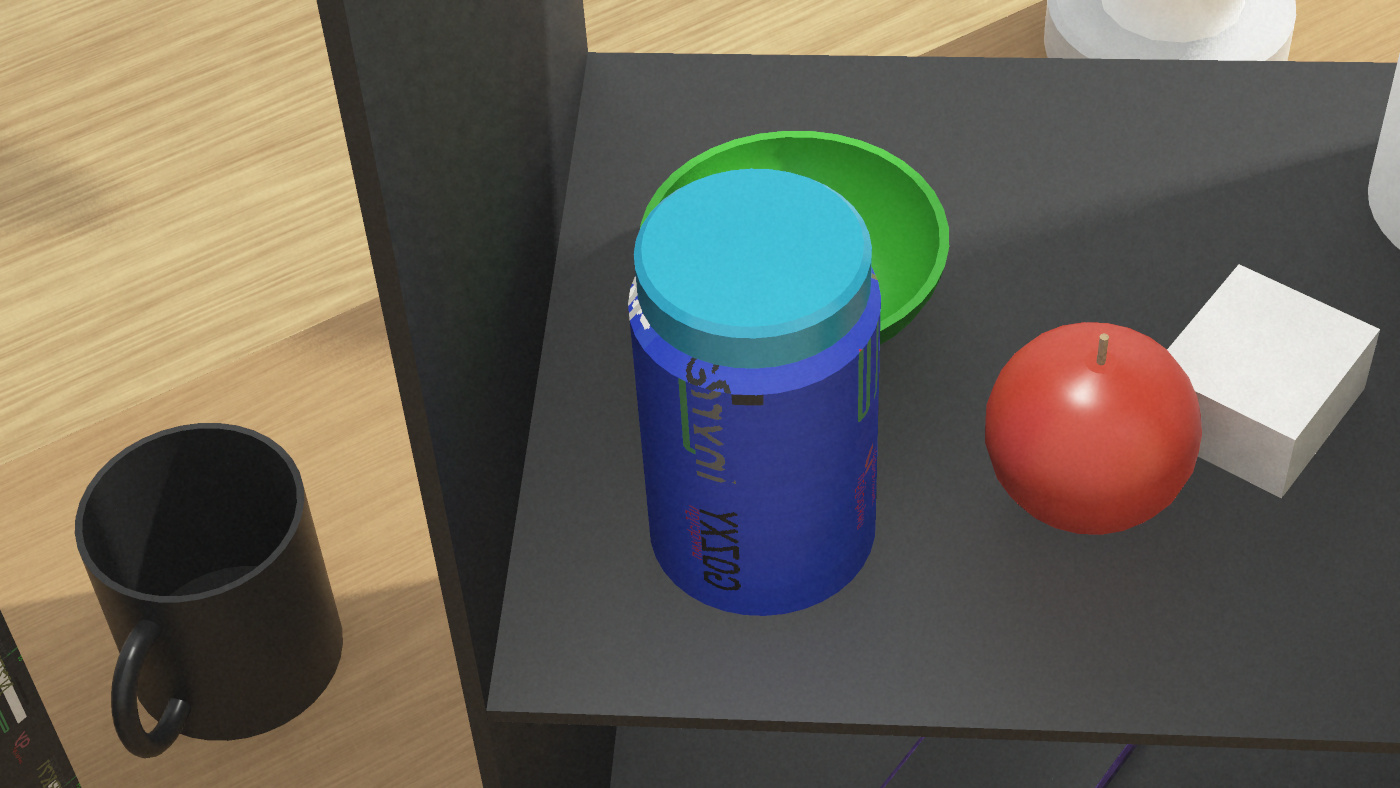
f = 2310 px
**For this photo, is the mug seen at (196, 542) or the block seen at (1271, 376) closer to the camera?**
block

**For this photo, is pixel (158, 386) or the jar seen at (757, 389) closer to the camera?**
jar seen at (757, 389)

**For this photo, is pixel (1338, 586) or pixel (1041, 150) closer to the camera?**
pixel (1338, 586)

